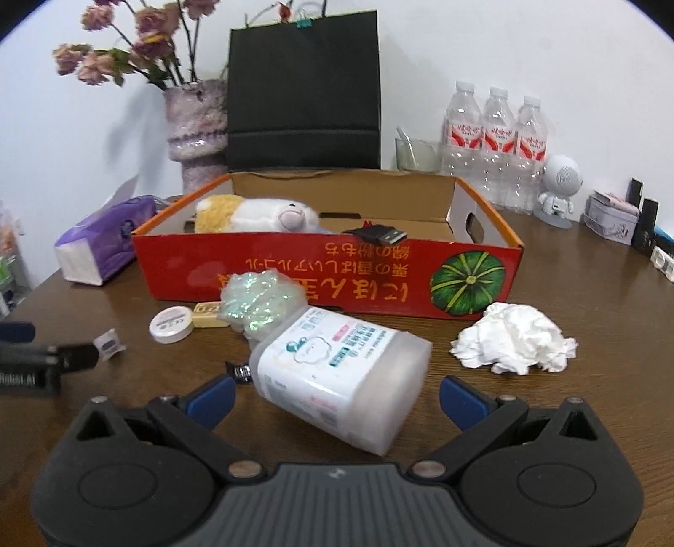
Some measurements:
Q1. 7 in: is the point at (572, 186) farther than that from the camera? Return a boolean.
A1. true

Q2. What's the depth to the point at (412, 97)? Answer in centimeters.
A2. 46 cm

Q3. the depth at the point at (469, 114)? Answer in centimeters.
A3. 42 cm

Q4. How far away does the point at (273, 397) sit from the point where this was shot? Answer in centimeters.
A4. 16 cm

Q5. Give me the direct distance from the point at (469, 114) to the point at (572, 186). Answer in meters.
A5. 0.22 m

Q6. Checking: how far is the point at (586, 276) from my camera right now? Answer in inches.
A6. 12 in

